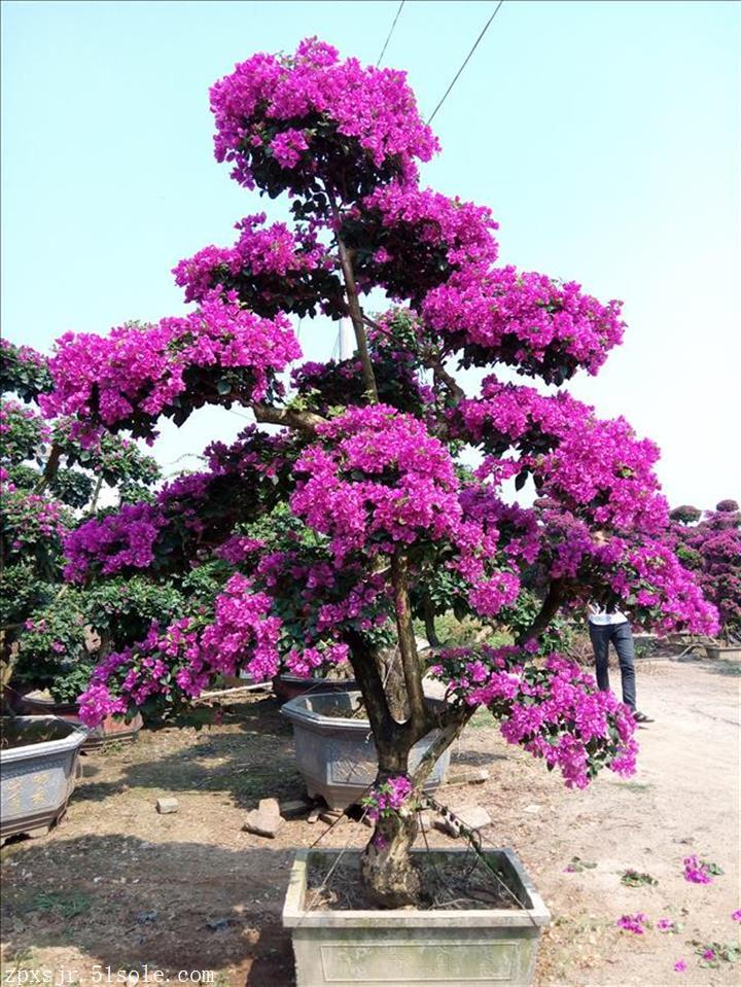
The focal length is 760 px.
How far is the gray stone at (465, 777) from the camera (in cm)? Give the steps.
Opposite edges: (446, 780), (489, 776)
Physical size ≈ 33.4 cm
Size in pixels = sqrt((489 - 446)^2 + (780 - 776)^2) = 43 px
Distance = focal length * physical size / size in pixels = 760 * 33.4 / 43 = 590.3 cm
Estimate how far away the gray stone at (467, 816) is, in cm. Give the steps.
Opposite edges: (433, 826), (489, 815)
Physical size ≈ 37.9 cm
Size in pixels = sqrt((489 - 433)^2 + (826 - 815)^2) = 57 px
Distance = focal length * physical size / size in pixels = 760 * 37.9 / 57 = 505.3 cm
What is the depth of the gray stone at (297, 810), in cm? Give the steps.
Opposite edges: (280, 812), (311, 806)
Physical size ≈ 22.3 cm
Size in pixels = sqrt((311 - 280)^2 + (812 - 806)^2) = 32 px
Distance = focal length * physical size / size in pixels = 760 * 22.3 / 32 = 529.6 cm
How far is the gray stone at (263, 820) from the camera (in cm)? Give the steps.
Opposite edges: (243, 822), (284, 822)
Physical size ≈ 27.1 cm
Size in pixels = 284 - 243 = 41 px
Distance = focal length * physical size / size in pixels = 760 * 27.1 / 41 = 502.3 cm
